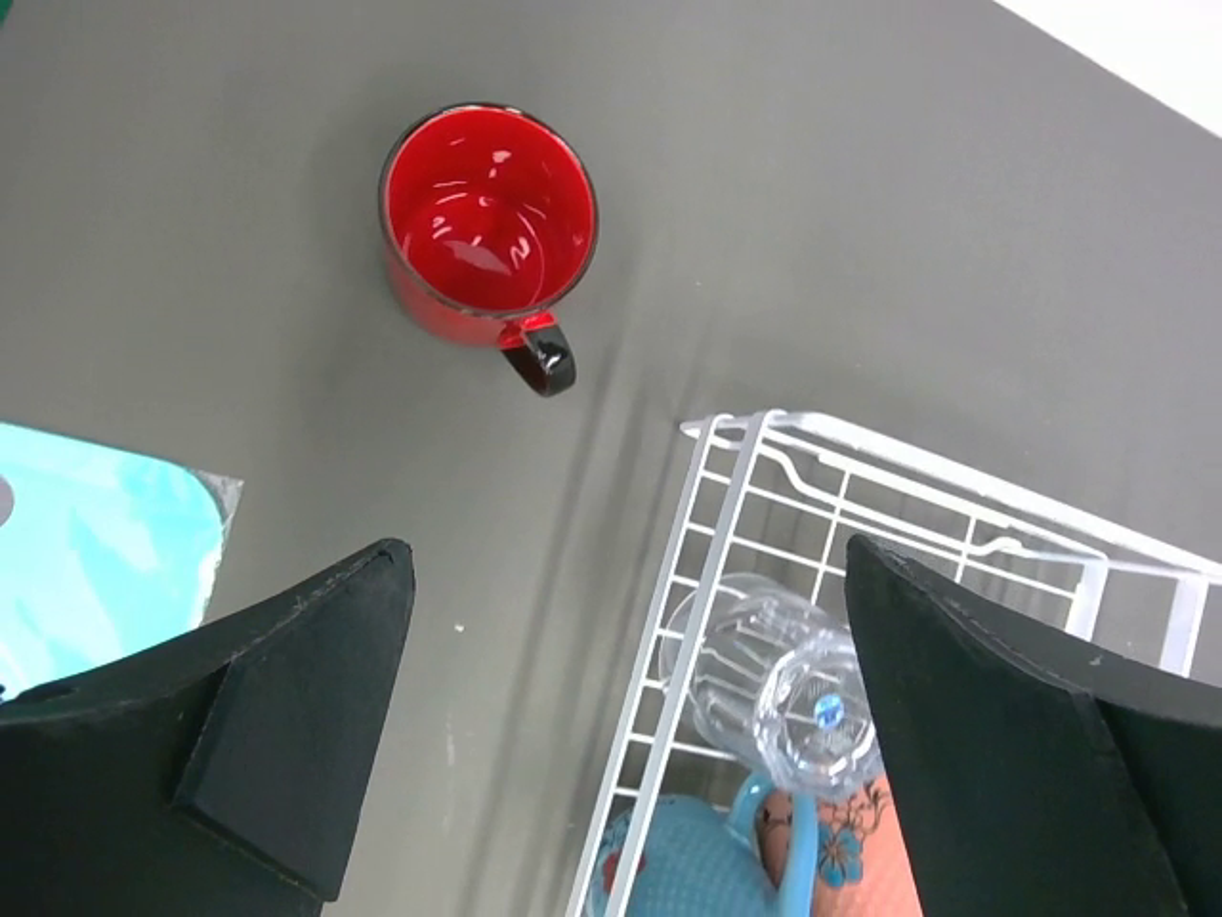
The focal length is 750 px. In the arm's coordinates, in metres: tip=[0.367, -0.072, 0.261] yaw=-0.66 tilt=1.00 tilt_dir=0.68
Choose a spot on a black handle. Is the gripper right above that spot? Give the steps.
Black handle: at (541, 354)
Going straight down, the gripper lands at: (477, 539)
Error right in the image ≈ 0.016 m
Error up in the image ≈ 0.078 m
Image right, in the arm's axes = (cos(yaw), sin(yaw)) = (cos(-0.66), sin(-0.66)) = (0.790, -0.613)
Image up, in the arm's axes = (-sin(yaw), cos(yaw)) = (0.613, 0.790)
Move = error right · image right + error up · image up = 0.016 · (0.790, -0.613) + 0.078 · (0.613, 0.790) = (0.060, 0.052) m
Goal = tip + move = (0.367, -0.072) + (0.060, 0.052) = (0.427, -0.020) m
Distance to move = √(0.060² + 0.052²) = 0.079 m
Lined up (within 0.02 m)? 0.079 ≥ 0.02, so no
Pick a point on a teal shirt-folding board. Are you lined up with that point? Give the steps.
Teal shirt-folding board: at (111, 533)
Going straight down, the gripper lands at: (477, 539)
Error right in the image ≈ -0.163 m
Error up in the image ≈ 0.004 m
Image right, in the arm's axes = (cos(yaw), sin(yaw)) = (cos(-0.66), sin(-0.66)) = (0.790, -0.613)
Image up, in the arm's axes = (-sin(yaw), cos(yaw)) = (0.613, 0.790)
Move = error right · image right + error up · image up = -0.163 · (0.790, -0.613) + 0.004 · (0.613, 0.790) = (-0.126, 0.103) m
Goal = tip + move = (0.367, -0.072) + (-0.126, 0.103) = (0.241, 0.031) m
Distance to move = √((-0.126)² + 0.103²) = 0.163 m
Lined up (within 0.02 m)? 0.163 ≥ 0.02, so no
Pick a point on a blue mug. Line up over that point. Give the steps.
Blue mug: at (697, 870)
Going straight down, the gripper lands at: (477, 539)
Error right in the image ≈ 0.083 m
Error up in the image ≈ -0.138 m
Image right, in the arm's axes = (cos(yaw), sin(yaw)) = (cos(-0.66), sin(-0.66)) = (0.790, -0.613)
Image up, in the arm's axes = (-sin(yaw), cos(yaw)) = (0.613, 0.790)
Move = error right · image right + error up · image up = 0.083 · (0.790, -0.613) + (-0.138) · (0.613, 0.790) = (-0.019, -0.160) m
Goal = tip + move = (0.367, -0.072) + (-0.019, -0.160) = (0.348, -0.232) m
Distance to move = √((-0.019)² + (-0.160)²) = 0.161 m
Lined up already (within 0.02 m)? 0.161 ≥ 0.02, so no
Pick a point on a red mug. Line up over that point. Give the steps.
Red mug: at (485, 195)
Going straight down, the gripper lands at: (477, 539)
Error right in the image ≈ -0.001 m
Error up in the image ≈ 0.170 m
Image right, in the arm's axes = (cos(yaw), sin(yaw)) = (cos(-0.66), sin(-0.66)) = (0.790, -0.613)
Image up, in the arm's axes = (-sin(yaw), cos(yaw)) = (0.613, 0.790)
Move = error right · image right + error up · image up = -0.001 · (0.790, -0.613) + 0.170 · (0.613, 0.790) = (0.103, 0.135) m
Goal = tip + move = (0.367, -0.072) + (0.103, 0.135) = (0.470, 0.063) m
Distance to move = √(0.103² + 0.135²) = 0.170 m
Lined up already (within 0.02 m)? 0.170 ≥ 0.02, so no
